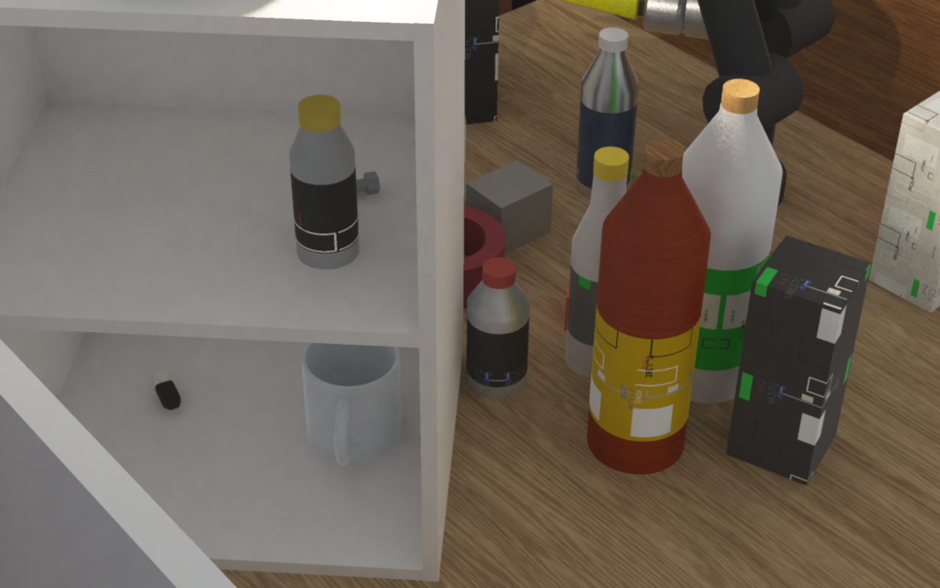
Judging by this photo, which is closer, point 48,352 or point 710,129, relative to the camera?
point 710,129

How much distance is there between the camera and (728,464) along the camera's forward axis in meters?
1.385

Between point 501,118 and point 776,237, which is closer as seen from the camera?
point 776,237

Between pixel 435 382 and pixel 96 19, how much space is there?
1.170 ft

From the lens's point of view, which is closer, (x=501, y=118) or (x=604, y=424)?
(x=604, y=424)

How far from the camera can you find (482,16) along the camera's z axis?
5.710 feet

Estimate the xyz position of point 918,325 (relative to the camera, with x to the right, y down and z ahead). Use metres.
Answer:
(0.442, 0.032, 1.539)

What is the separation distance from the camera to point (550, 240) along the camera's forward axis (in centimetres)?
164.6

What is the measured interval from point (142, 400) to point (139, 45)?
326mm

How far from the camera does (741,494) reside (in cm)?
135.6

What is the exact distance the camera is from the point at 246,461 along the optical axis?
4.482 feet

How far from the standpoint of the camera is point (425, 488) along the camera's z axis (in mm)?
1210

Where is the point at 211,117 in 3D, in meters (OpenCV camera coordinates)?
(-0.222, -0.151, 1.340)

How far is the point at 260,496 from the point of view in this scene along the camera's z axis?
1.333m

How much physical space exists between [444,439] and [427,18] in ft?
1.385

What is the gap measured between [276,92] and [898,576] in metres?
0.660

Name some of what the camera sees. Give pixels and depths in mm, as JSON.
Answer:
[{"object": "block", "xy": [514, 202], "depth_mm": 1594}]

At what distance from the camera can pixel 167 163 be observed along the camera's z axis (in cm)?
128.5
